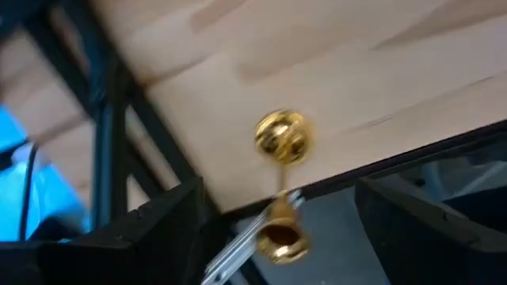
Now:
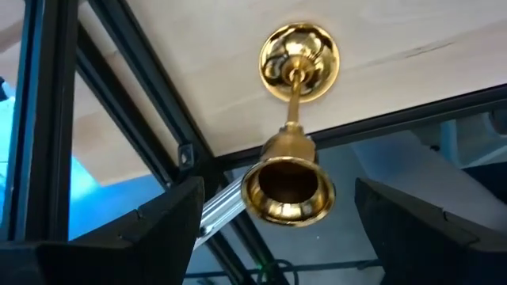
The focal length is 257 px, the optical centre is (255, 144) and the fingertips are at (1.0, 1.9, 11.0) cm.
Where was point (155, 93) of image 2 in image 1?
[175, 169]
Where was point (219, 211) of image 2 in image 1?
[231, 259]
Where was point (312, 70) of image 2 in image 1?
[295, 142]
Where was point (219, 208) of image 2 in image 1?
[230, 257]
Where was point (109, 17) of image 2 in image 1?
[142, 116]
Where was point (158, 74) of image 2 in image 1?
[178, 154]
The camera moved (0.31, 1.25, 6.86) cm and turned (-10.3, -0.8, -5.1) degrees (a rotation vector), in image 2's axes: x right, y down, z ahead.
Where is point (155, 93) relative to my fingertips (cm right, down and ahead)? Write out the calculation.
In image 1: (175, 169)
Lens distortion: small
Without the rotation = (175, 169) rotated by (10.3, 0.8, 5.1) degrees = (179, 116)
Disparity in x = 179 - 155 = 24 px
Pixels from centre = 179 - 255 = -76 px
Depth = (focal length × move right - pixels from centre × move ahead) / disparity = (257 × 0.31 - (-76) × 6.86) / 24 = (79.67 - (-521.36)) / 24 = 601.03 / 24 = 25.0 cm
Right of the camera = (x - centre x) × depth / focal length = (155 - 255) × 25.0 / 257 = -9.7 cm
Down from the camera = (y - centre y) × depth / focal length = (93 - 144) × 25.0 / 257 = -5.0 cm
From the fingertips = (right, down, depth) - fingertips = (-9.7, -5.0, 25.0) - (1.0, 1.9, 11.0) = (-10.7, -6.9, 14.0) cm
If I closed now, would that point be between the fingertips? no
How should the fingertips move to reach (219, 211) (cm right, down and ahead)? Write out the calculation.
In image 1: (231, 259)
Lens distortion: small
Without the rotation = (231, 259) rotated by (10.3, 0.8, 5.1) degrees = (228, 205)
Disparity in x = 228 - 219 = 9 px, too small to triangulate
Estimated depth ≈ 22.9 cm
Right of the camera = (x - centre x) × depth / focal length = (219 - 255) × 22.9 / 257 = -3.2 cm
Down from the camera = (y - centre y) × depth / focal length = (211 - 144) × 22.9 / 257 = 6.0 cm
From the fingertips = (right, down, depth) - fingertips = (-3.2, 6.0, 22.9) - (1.0, 1.9, 11.0) = (-4.2, 4.1, 11.9) cm
If I closed now, would that point be between the fingertips? no
